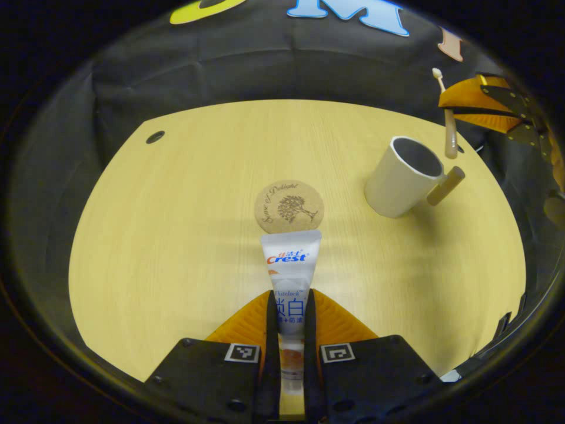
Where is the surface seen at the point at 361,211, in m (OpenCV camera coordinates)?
(0.126, -0.001, 0.280)

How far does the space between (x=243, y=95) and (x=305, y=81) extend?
0.24 meters

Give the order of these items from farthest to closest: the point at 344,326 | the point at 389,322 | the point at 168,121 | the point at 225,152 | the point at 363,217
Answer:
the point at 168,121
the point at 225,152
the point at 363,217
the point at 389,322
the point at 344,326

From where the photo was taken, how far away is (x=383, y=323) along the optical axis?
18.6 centimetres

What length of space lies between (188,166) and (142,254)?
0.700 ft

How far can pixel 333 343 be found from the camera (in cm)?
7.3

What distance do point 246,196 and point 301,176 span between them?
103 mm

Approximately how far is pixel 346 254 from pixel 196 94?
31.26 inches

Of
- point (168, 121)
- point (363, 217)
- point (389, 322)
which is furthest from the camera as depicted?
point (168, 121)

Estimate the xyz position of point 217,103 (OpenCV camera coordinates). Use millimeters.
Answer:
(-261, -485, 596)

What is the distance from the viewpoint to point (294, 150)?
0.36 meters

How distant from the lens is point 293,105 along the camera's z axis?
1.555ft

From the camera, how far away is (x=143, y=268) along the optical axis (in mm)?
228

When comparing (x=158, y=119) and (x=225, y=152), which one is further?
(x=158, y=119)

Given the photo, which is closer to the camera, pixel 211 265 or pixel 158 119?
pixel 211 265

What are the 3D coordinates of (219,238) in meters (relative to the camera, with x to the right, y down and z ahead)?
(-0.094, 0.045, 0.266)

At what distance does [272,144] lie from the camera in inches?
14.55

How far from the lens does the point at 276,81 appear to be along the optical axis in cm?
54.4

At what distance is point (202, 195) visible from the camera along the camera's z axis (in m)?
0.30

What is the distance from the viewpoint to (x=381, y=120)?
1.427 feet

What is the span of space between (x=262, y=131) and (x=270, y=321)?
42.1cm

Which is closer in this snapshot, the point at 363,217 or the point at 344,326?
the point at 344,326

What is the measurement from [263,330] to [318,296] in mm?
56
